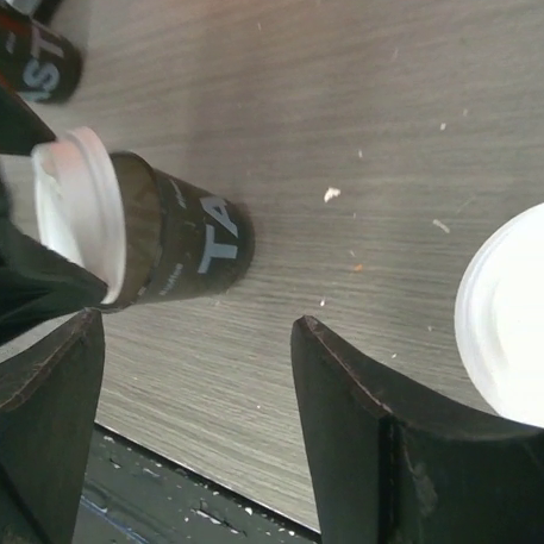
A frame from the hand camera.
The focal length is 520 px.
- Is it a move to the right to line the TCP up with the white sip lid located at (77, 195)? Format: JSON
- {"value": false}
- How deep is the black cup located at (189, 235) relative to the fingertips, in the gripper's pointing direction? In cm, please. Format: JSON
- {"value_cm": 10.4}
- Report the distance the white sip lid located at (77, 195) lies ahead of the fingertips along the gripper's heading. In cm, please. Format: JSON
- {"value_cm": 8.9}
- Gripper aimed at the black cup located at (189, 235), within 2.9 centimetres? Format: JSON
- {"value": false}
